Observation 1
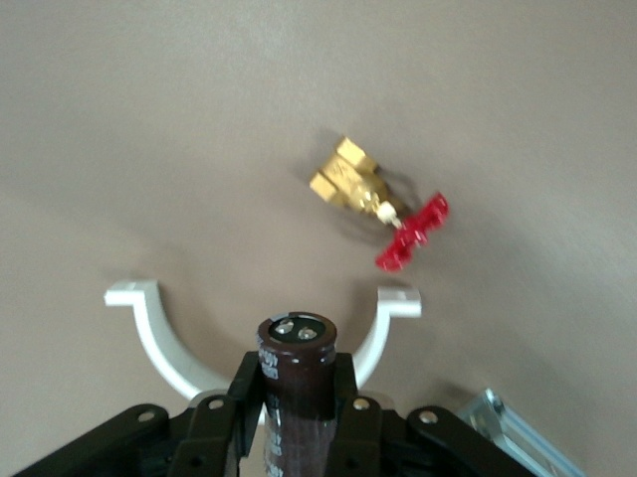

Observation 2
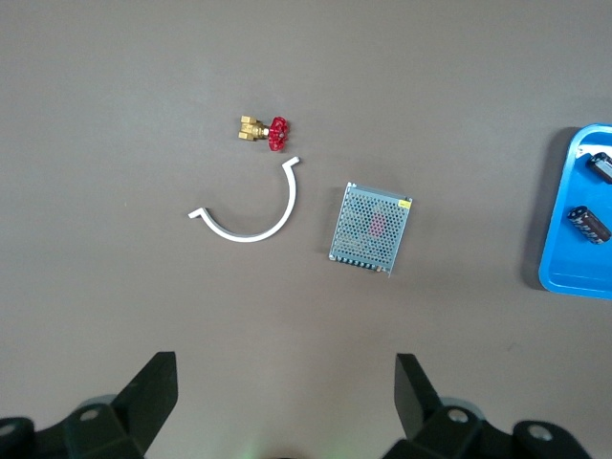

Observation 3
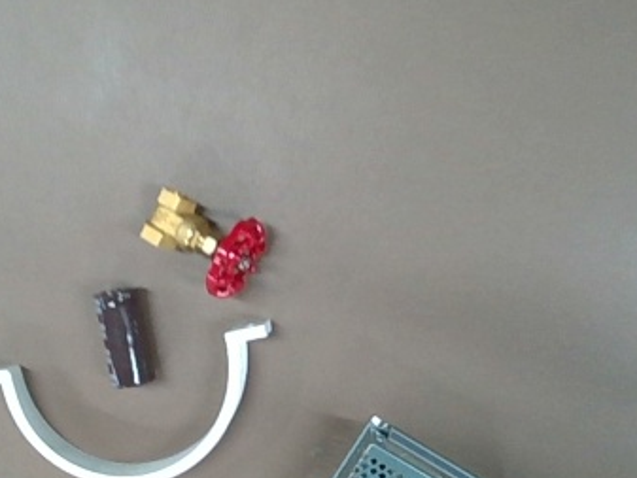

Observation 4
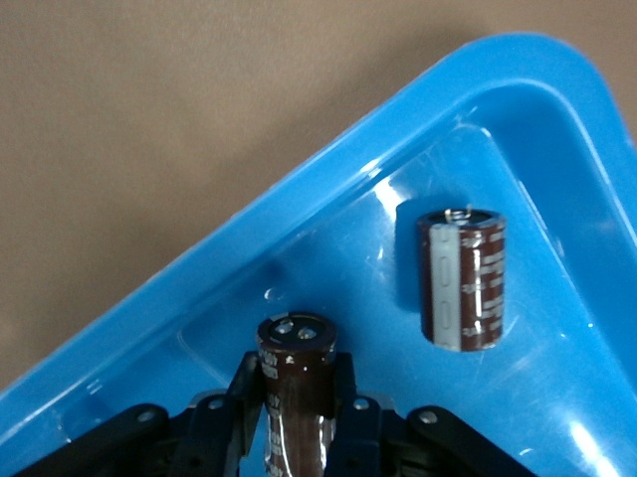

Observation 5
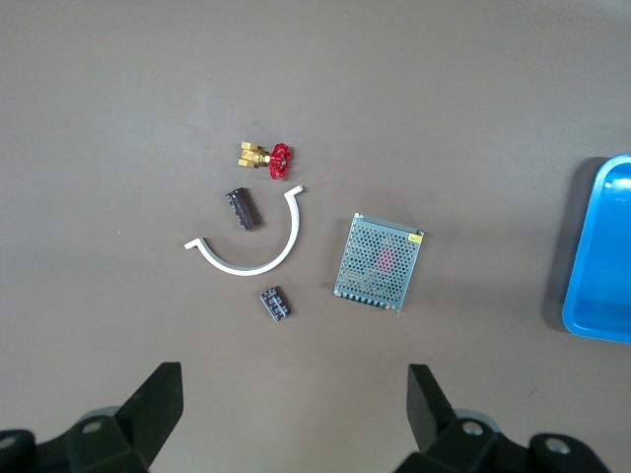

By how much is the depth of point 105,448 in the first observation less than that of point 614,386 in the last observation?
0.498 m
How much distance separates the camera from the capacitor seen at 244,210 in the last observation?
~0.559 m
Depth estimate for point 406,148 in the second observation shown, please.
~0.586 m
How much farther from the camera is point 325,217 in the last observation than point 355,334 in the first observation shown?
0.318 m
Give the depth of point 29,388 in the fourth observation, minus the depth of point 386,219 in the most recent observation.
-0.458 m
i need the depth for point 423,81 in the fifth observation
~0.541 m
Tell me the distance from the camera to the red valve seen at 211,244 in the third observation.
~0.438 m
